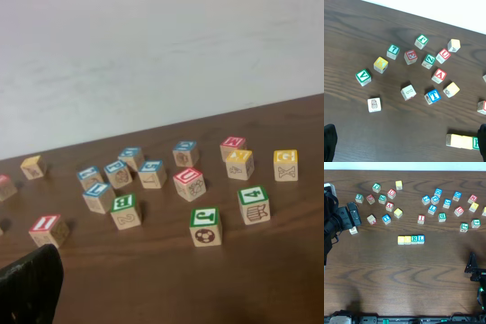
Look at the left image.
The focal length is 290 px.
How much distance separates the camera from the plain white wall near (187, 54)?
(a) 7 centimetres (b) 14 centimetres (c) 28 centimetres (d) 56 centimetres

(d) 56 centimetres

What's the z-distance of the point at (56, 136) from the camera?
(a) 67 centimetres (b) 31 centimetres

(a) 67 centimetres

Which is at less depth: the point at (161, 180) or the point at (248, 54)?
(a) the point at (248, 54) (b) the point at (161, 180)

(b) the point at (161, 180)

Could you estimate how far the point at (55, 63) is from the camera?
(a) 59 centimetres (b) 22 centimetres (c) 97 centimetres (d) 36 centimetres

(a) 59 centimetres

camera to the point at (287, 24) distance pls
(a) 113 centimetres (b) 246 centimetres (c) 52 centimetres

(c) 52 centimetres

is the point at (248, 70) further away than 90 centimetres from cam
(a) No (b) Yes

(a) No

